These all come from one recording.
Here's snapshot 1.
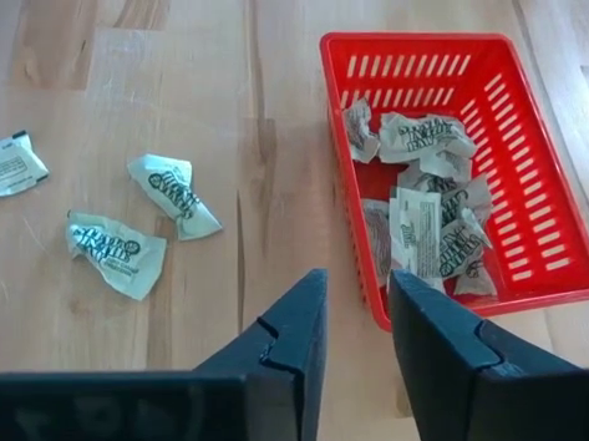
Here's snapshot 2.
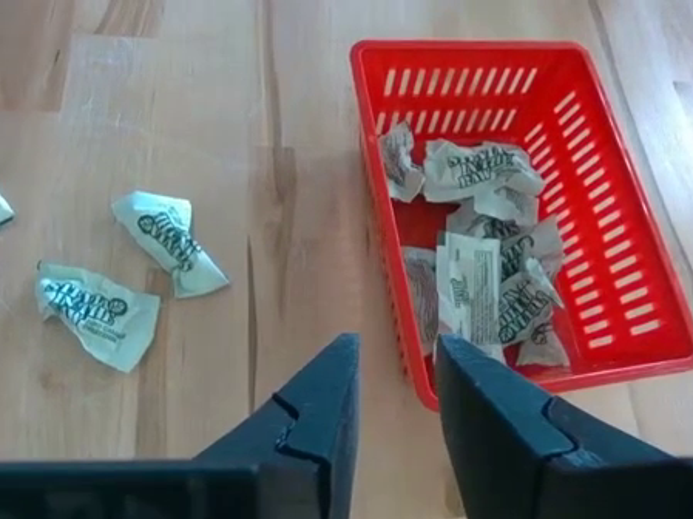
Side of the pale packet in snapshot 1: left.
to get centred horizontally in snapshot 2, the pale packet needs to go right.
